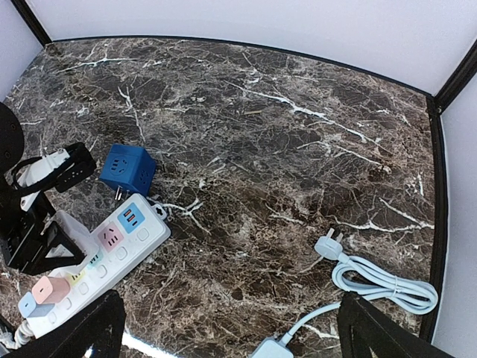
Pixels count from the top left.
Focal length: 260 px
If a loop walks image rows from top to bottom, which of the white power strip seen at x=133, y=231 or the blue cube plug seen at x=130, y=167 does it hit first?
=> The blue cube plug.
Is it false that the white power strip sits left of the photo's centre?
=> No.
If a level laser beam moves downward across the image from its top, which of the white power strip or the blue cube plug does it cross first?
=> The blue cube plug.
From the camera's view, is it false that the white power strip is to the right of the gripper?
=> Yes.
